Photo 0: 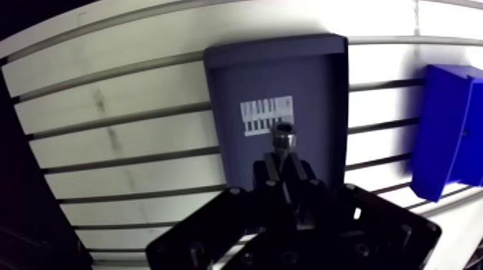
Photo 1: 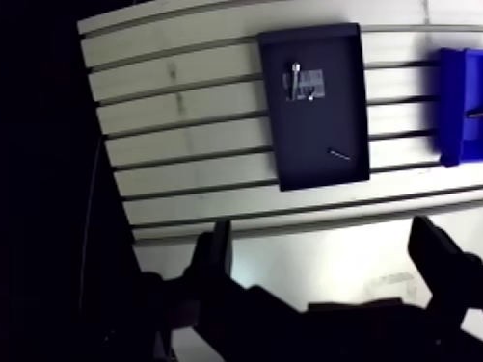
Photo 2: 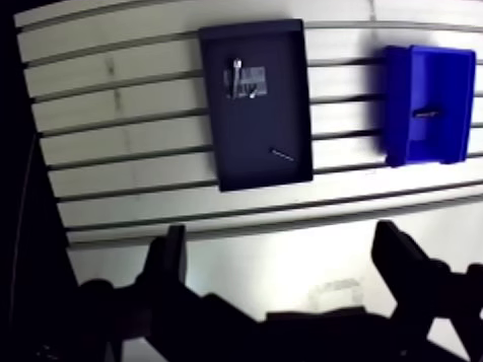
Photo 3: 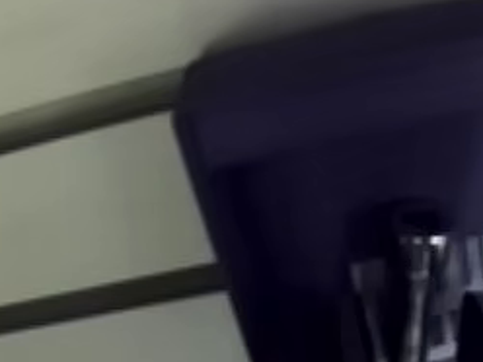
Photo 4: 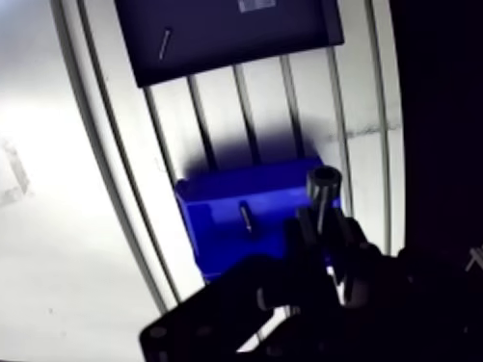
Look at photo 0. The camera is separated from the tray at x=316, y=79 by 252 millimeters.
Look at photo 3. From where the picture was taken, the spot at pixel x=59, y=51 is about 160 millimeters away.
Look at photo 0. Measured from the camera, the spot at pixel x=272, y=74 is 249 millimeters away.
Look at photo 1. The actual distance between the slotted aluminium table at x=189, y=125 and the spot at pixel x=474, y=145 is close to 417 millimeters.
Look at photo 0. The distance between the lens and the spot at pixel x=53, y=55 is 234 millimeters.
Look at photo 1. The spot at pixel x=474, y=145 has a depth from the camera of 466 millimeters.
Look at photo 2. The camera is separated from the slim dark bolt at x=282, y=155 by 515 millimeters.
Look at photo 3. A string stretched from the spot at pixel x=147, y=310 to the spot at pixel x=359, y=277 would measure 56 millimeters.
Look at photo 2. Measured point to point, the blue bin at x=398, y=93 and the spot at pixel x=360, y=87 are 54 millimeters apart.
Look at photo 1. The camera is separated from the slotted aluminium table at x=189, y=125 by 500 millimeters.
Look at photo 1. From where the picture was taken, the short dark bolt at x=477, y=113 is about 448 millimeters away.
